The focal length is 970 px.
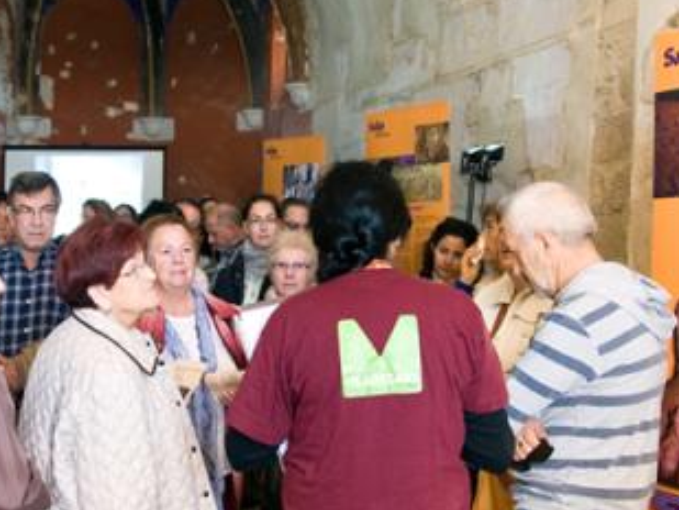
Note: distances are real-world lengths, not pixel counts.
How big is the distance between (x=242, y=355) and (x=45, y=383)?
114 centimetres

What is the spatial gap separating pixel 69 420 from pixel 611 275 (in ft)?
4.18

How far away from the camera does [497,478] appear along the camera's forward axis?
112 inches

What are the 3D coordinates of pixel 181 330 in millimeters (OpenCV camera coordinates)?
(-530, 255, 3246)

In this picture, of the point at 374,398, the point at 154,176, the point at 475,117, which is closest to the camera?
the point at 374,398

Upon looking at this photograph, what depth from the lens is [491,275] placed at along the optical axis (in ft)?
12.6

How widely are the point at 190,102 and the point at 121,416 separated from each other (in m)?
8.95

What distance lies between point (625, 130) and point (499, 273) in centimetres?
83

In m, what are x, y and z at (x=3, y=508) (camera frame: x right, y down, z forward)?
(-0.71, 0.54, 2.05)

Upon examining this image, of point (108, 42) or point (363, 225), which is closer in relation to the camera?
point (363, 225)

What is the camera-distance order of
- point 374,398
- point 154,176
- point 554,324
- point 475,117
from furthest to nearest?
point 154,176
point 475,117
point 554,324
point 374,398

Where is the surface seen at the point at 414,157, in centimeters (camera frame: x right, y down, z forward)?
(43, -56, 554)

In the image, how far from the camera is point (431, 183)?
5360 mm

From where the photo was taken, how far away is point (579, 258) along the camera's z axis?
2.32 metres

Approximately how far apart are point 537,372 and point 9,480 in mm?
1175

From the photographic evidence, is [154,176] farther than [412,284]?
Yes

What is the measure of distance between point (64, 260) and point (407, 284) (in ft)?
2.90

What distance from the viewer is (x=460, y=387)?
191 centimetres

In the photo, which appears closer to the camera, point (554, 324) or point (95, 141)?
point (554, 324)

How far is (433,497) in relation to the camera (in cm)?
188

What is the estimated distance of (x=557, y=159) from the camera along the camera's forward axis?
450 cm

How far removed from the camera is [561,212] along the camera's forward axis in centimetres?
233

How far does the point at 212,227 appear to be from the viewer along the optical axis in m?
6.19
